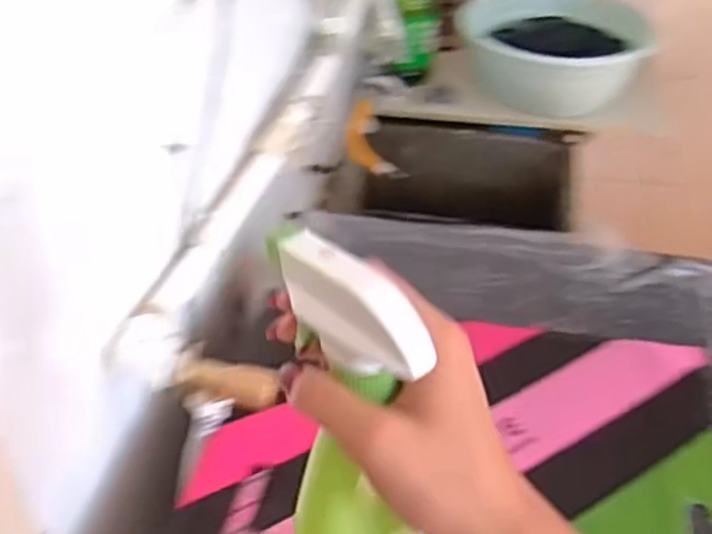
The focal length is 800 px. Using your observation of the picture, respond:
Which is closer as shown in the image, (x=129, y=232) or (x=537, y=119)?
(x=129, y=232)

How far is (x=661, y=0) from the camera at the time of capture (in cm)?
151.8

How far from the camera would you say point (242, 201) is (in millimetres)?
859

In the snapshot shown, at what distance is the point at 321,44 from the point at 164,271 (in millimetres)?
515

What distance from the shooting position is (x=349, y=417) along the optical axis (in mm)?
296

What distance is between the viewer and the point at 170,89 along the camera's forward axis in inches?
27.64

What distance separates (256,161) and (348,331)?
2.071ft

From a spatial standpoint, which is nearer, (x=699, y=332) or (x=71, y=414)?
(x=71, y=414)

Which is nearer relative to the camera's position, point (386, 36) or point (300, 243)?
point (300, 243)

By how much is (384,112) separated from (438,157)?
14.1 cm

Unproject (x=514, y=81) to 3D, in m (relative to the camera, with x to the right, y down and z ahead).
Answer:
(0.307, -0.355, 1.499)

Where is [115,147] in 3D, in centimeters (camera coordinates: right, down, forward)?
(-19.0, -9.6, 64.4)

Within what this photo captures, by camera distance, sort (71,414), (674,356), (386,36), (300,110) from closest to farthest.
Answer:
(71,414) < (674,356) < (300,110) < (386,36)

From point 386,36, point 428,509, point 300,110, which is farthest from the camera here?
point 386,36

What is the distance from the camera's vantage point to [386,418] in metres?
0.294

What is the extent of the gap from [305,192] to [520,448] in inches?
25.28

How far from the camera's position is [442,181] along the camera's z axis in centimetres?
155.3

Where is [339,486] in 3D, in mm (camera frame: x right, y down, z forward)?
(-6, 92, 337)

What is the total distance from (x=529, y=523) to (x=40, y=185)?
1.365ft

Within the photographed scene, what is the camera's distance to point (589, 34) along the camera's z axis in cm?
147.8

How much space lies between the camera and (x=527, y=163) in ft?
4.686

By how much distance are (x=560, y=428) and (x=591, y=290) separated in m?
0.191

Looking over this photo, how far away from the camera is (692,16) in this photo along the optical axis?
5.047ft
